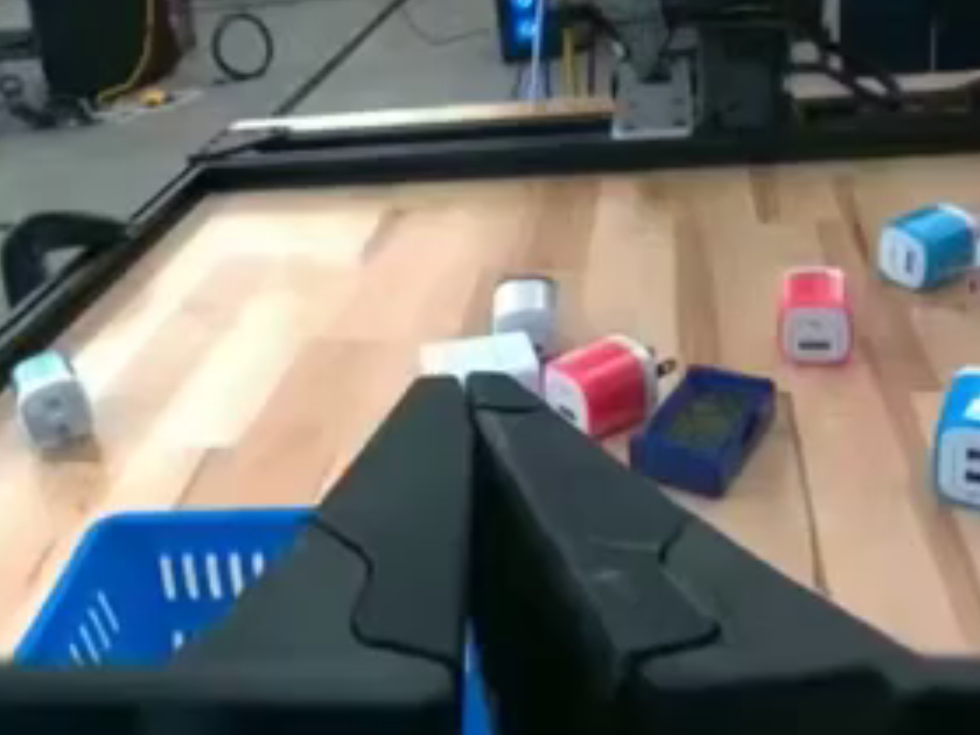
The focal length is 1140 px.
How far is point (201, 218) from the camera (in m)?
0.752
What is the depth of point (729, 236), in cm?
60.8
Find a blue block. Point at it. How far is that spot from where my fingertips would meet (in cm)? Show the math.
Where the fingertips would meet: pixel (465, 419), depth: about 11.0 cm
Blue block: pixel (687, 453), depth: about 40.2 cm
Ahead = object depth - fingertip depth = 40.2 - 11.0 = 29.2 cm
Right of the fingertips: about 10.6 cm
Down from the fingertips: about 6.3 cm
Straight-line distance = sqrt(ahead^2 + right^2 + down^2) = sqrt(29.2^2 + 10.6^2 + 6.3^2) = 31.7 cm
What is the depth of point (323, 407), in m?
0.499
